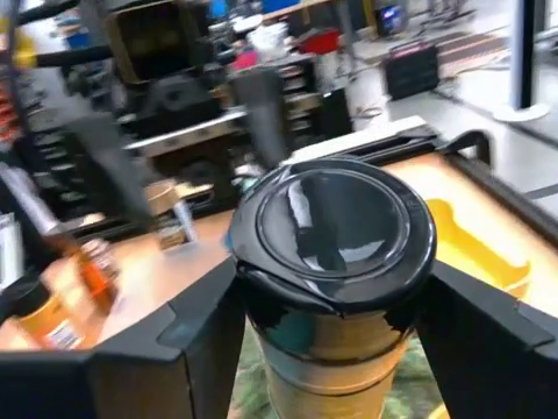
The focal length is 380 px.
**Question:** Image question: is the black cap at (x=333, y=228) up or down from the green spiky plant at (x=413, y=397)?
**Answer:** Up

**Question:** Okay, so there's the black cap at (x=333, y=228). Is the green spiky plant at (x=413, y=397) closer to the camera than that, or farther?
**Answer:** Farther

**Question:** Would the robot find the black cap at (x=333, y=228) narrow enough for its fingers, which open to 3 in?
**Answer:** Yes

